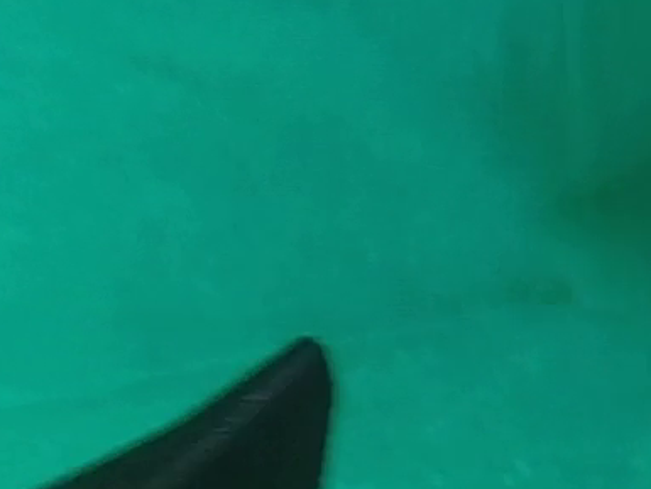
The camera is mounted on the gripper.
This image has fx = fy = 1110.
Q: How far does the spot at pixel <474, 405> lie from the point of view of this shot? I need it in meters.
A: 0.223
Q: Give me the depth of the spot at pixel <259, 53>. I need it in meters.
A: 0.208
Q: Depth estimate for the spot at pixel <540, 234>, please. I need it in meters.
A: 0.204
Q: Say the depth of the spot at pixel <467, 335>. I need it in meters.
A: 0.217
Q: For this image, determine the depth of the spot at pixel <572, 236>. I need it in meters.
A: 0.202
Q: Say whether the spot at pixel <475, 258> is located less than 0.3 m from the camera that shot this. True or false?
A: True.
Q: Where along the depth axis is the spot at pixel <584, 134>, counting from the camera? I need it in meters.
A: 0.193
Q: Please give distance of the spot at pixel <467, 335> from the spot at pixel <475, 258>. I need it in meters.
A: 0.017
